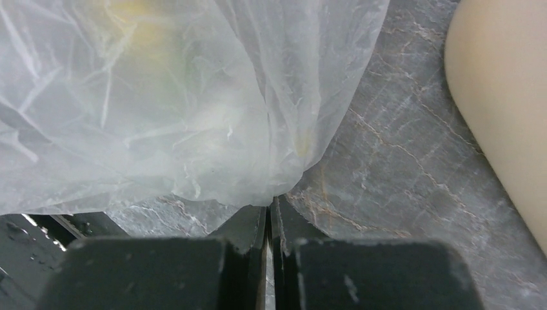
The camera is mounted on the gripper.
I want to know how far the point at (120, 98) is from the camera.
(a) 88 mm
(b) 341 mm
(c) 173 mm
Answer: (c)
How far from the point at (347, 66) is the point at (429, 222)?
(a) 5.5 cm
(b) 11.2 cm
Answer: (b)
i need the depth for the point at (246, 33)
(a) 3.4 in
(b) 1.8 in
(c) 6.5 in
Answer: (c)
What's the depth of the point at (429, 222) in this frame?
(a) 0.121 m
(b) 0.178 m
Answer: (b)
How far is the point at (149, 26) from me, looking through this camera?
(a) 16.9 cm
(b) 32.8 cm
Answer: (a)
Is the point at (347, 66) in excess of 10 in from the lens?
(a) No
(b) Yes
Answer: (a)
